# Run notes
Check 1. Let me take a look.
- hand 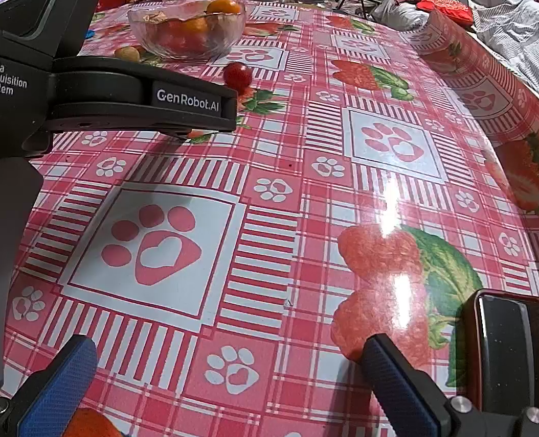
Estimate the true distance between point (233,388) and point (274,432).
2.2 cm
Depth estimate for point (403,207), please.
16.8 cm
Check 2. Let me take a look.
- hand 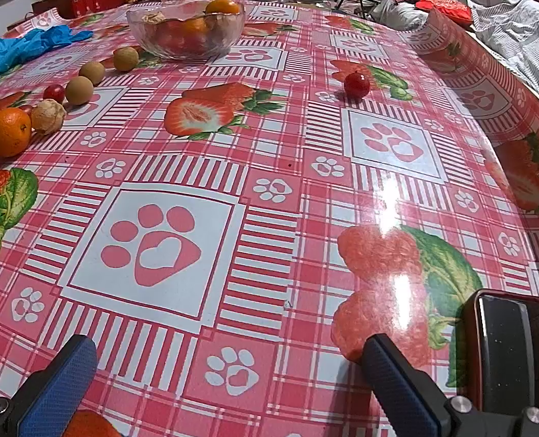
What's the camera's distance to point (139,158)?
17.6 cm
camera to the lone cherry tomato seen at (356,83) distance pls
23.8 cm
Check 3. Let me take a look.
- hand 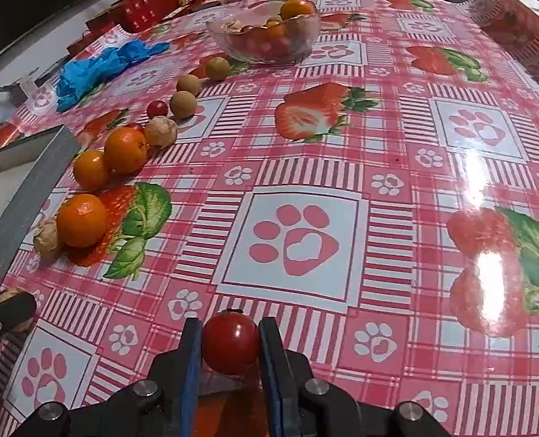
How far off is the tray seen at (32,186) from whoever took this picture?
23.5 cm
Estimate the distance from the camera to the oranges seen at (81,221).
18.1 cm
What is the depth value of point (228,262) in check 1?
13.4 cm
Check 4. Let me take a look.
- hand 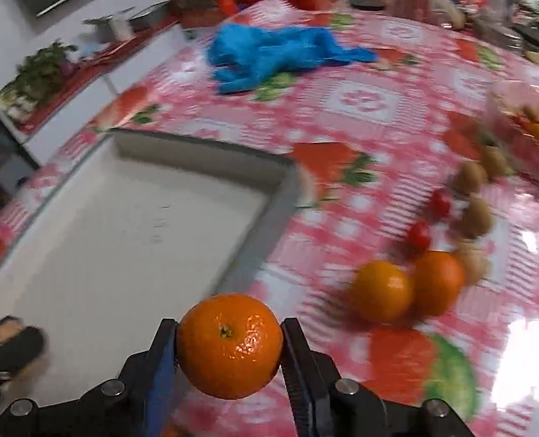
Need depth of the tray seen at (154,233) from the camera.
23.4 cm
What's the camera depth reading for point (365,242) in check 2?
14.8 cm
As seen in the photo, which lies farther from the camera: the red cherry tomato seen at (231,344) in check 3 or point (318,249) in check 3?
point (318,249) in check 3
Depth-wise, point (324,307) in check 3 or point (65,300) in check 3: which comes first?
point (324,307) in check 3
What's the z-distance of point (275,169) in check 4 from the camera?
22.3 cm
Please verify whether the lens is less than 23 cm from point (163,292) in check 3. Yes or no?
yes
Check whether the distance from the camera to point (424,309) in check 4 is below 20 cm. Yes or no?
yes
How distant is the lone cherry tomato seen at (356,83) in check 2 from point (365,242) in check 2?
15.5 cm
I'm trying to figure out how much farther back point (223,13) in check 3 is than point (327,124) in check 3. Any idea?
28.5 cm
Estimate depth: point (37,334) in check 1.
9.9 cm
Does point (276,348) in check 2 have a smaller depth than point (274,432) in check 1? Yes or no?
no
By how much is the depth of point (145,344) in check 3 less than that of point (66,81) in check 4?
114.3 cm
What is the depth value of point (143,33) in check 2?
25.3 cm
